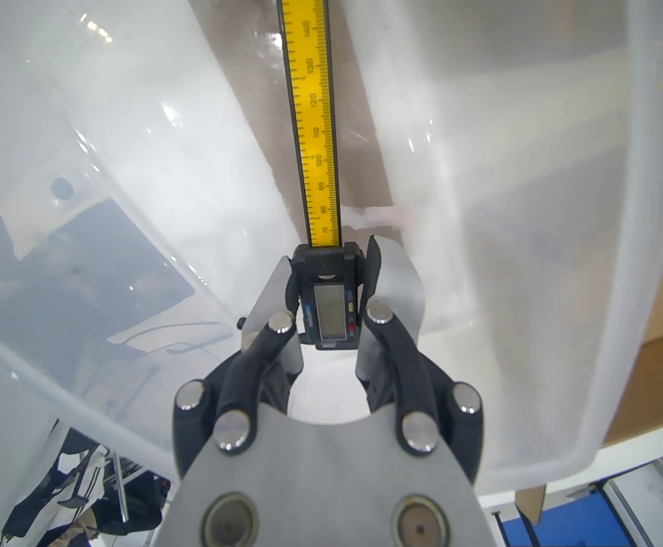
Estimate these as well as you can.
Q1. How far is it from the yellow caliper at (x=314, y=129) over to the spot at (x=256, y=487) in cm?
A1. about 10.4 cm

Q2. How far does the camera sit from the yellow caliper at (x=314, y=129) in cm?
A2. about 8.9 cm

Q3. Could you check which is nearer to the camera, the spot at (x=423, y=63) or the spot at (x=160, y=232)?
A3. the spot at (x=423, y=63)

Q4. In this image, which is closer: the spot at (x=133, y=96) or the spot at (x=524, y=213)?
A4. the spot at (x=133, y=96)

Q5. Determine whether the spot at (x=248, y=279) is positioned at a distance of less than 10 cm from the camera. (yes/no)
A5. no

